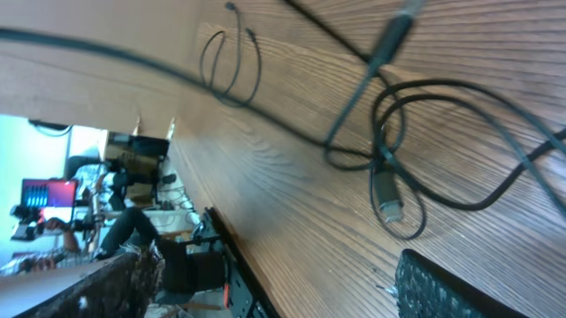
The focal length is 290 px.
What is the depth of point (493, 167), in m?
0.23
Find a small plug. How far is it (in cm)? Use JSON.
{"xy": [386, 190], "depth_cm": 30.2}
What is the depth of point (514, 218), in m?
0.21
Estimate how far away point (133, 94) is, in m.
0.83
